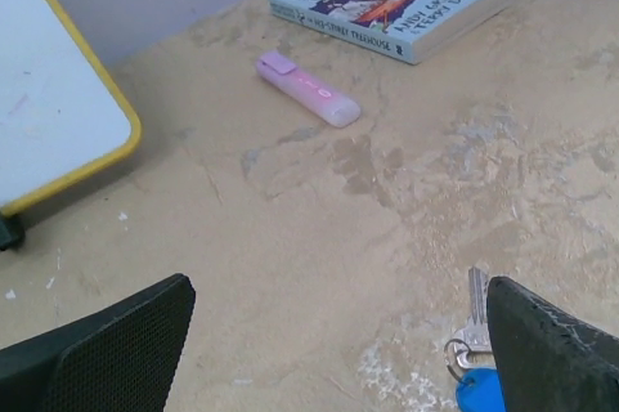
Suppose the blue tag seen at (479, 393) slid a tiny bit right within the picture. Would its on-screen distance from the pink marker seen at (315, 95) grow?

yes

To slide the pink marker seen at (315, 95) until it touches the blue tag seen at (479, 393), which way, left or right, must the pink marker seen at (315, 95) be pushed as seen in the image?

right

